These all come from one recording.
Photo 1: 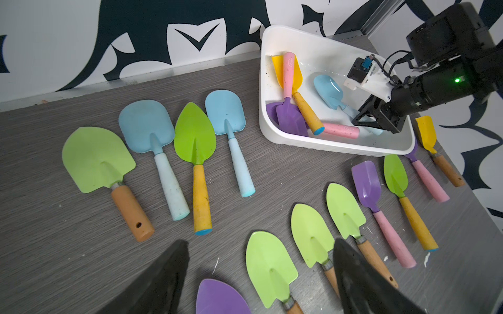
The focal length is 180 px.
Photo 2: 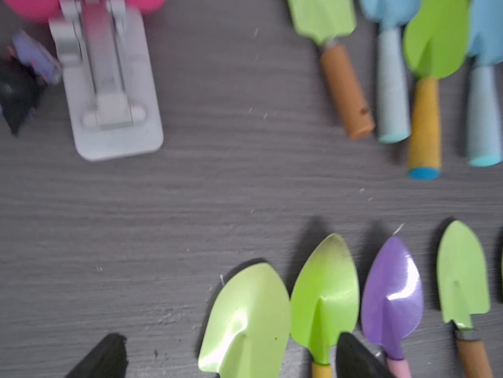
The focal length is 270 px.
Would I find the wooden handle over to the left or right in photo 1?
Left.
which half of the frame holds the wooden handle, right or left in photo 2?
Right.
